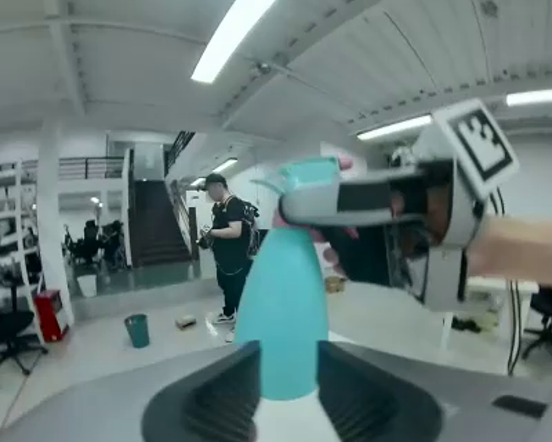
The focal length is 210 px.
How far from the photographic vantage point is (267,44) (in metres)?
1.82

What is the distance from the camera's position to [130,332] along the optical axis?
1636 mm

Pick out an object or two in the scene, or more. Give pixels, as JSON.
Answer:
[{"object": "teal spray bottle", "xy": [291, 300]}]

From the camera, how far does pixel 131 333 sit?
5.371 feet

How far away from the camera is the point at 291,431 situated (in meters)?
0.30

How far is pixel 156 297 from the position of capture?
8.932 feet

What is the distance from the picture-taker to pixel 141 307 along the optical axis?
2.58 metres

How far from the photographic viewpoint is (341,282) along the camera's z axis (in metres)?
3.26
